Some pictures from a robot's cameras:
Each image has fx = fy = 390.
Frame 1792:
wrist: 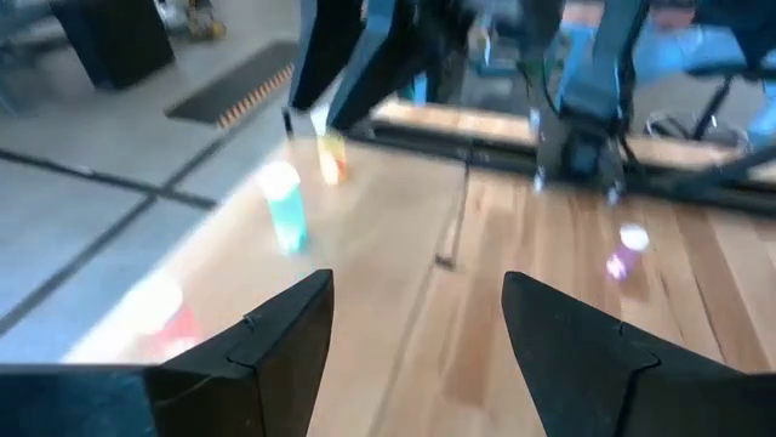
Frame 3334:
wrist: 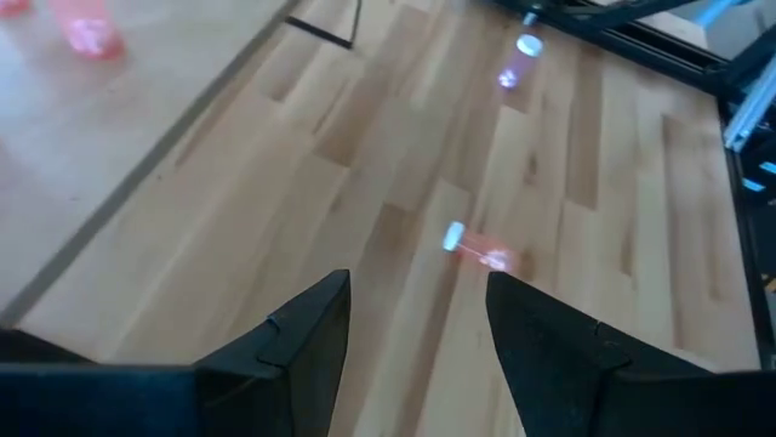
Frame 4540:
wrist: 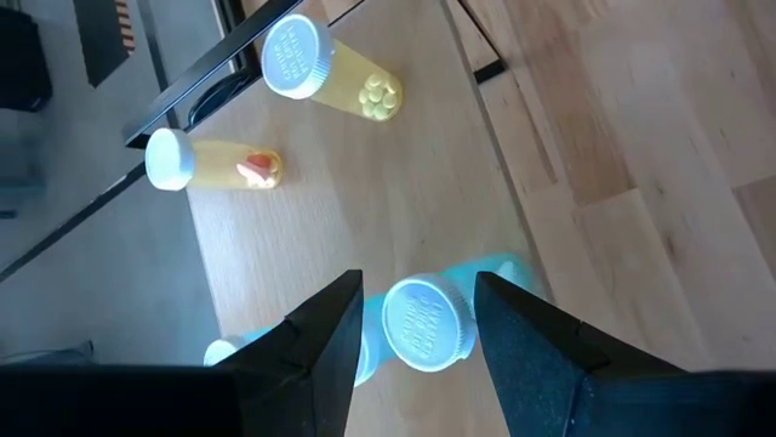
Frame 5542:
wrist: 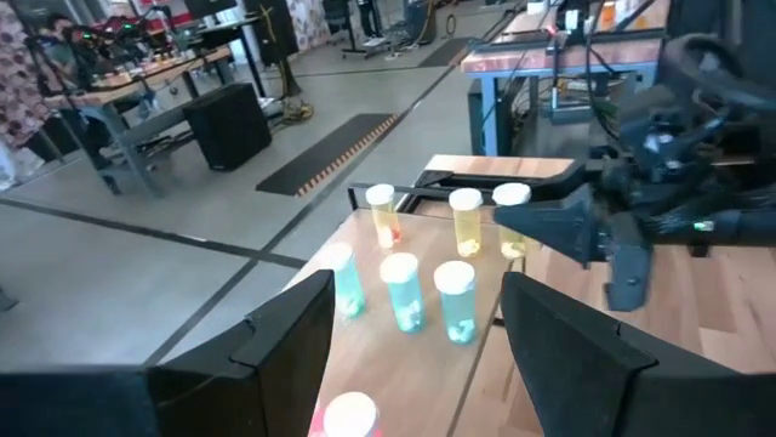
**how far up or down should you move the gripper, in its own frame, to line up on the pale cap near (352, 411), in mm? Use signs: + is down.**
103

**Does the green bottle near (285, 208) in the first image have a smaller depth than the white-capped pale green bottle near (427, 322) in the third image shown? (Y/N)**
N

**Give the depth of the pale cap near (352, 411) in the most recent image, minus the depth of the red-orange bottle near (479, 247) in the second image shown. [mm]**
-178

